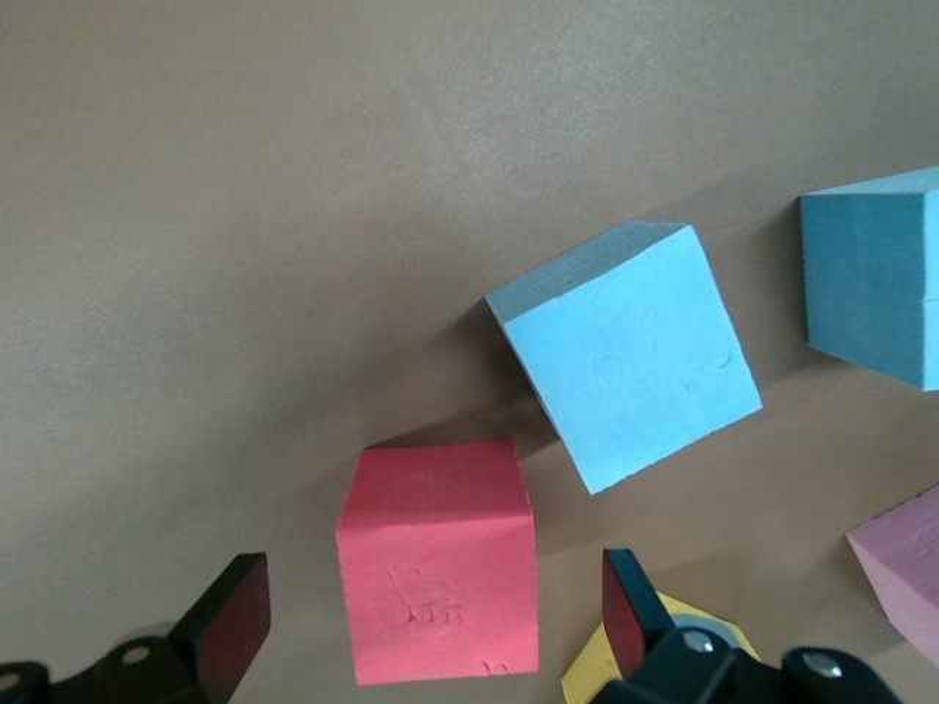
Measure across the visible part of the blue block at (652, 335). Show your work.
Physical size ≈ 5.9 cm
Edge pixels: (538, 395), (723, 299)
Apparent size = √((723 − 538)² + (395 − 299)²) = 208 px
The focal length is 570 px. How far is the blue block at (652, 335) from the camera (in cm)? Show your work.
Depth = focal length × physical size / apparent size = 570 × 5.9 / 208 = 16.2 cm
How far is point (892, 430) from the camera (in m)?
0.237
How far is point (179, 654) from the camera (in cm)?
10.9
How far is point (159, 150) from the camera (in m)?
0.194
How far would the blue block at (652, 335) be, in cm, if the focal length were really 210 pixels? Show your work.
Depth = focal length × physical size / apparent size = 210 × 5.9 / 208 = 6.0 cm
